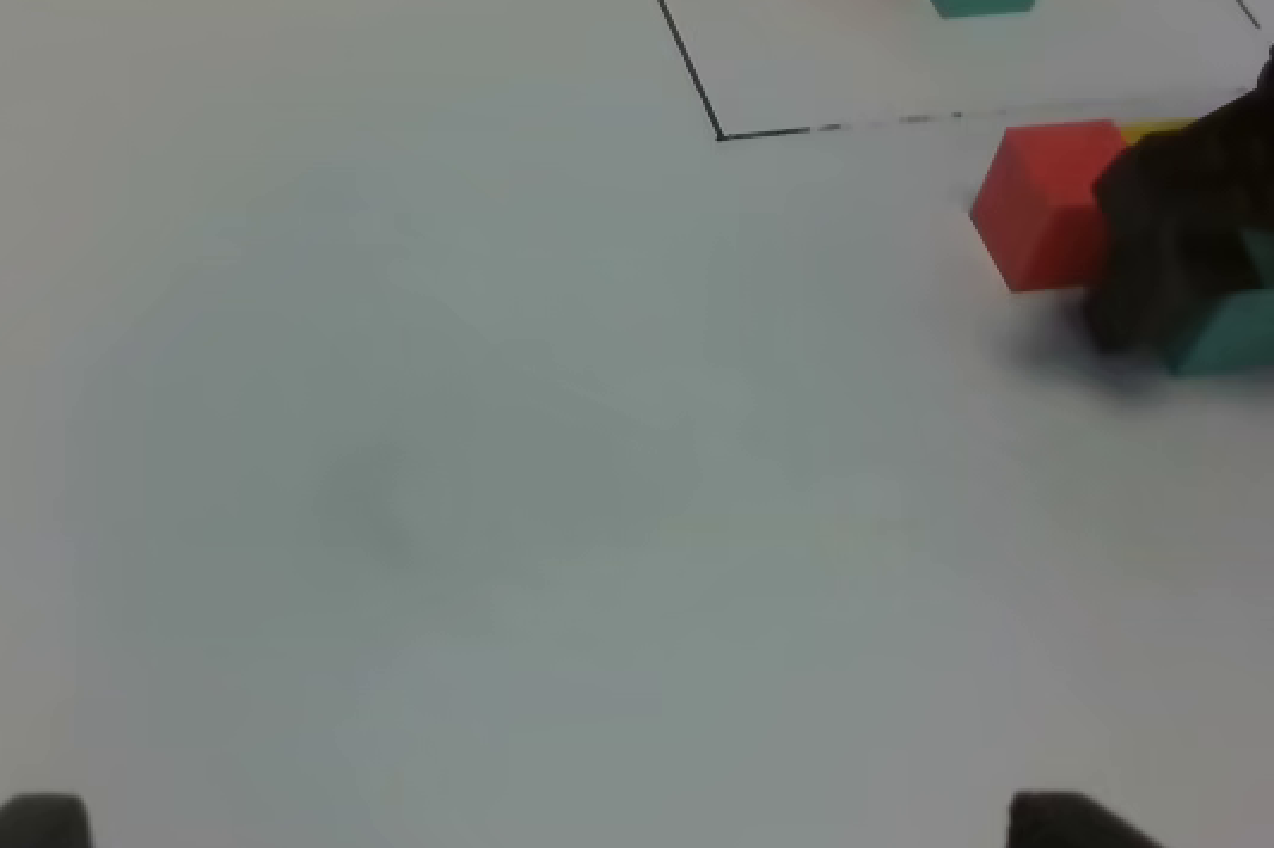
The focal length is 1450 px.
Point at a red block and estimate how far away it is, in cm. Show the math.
Pixel: (1038, 216)
Edge pixels: (1029, 290), (1058, 126)
Span in the image = sqrt((1058 - 1029)^2 + (290 - 126)^2) = 167 px
True span ≈ 5.6 cm
Depth = focal length * true span / span in the image = 1450 * 5.6 / 167 = 48.6 cm
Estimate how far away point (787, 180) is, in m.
0.524
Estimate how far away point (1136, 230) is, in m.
0.424
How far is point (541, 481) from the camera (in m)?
0.441
